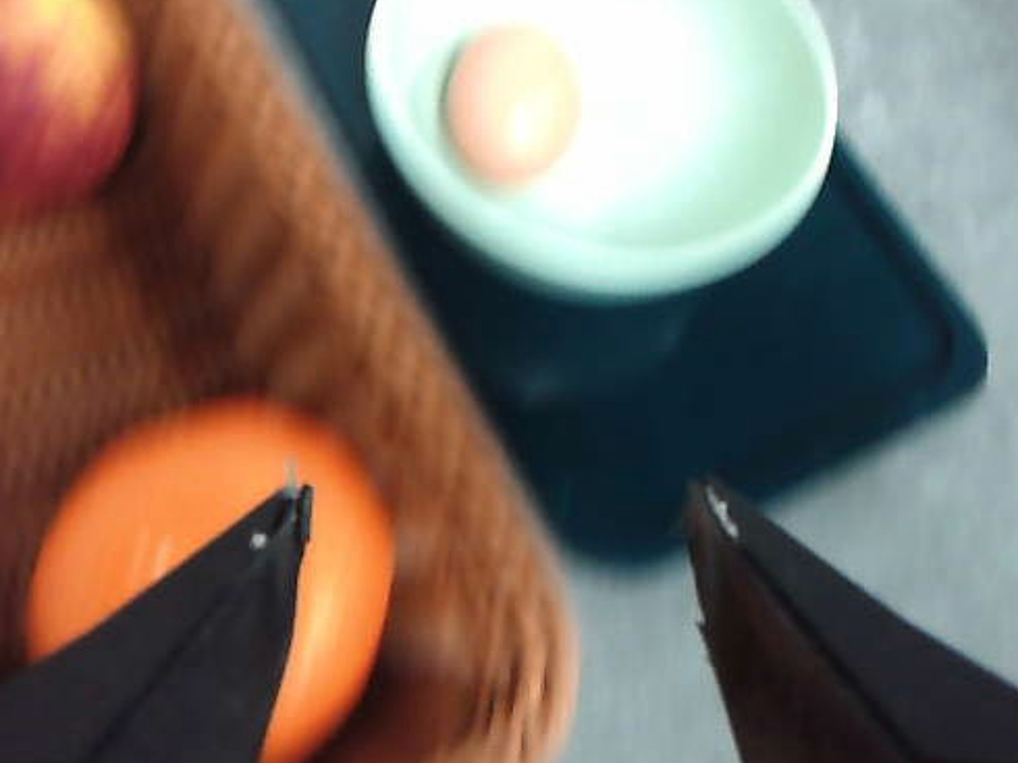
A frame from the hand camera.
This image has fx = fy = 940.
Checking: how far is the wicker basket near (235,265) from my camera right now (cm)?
It's about 26.3 cm away.
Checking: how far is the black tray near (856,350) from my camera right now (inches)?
12.5 in or so.
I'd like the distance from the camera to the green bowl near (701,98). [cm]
I'd estimate 32.4 cm.
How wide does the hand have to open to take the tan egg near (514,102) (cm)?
I'd say 4.4 cm.
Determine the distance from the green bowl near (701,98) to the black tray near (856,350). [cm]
Close to 10.0 cm.
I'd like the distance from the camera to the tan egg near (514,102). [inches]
The camera is 11.6 in from the tan egg near (514,102).
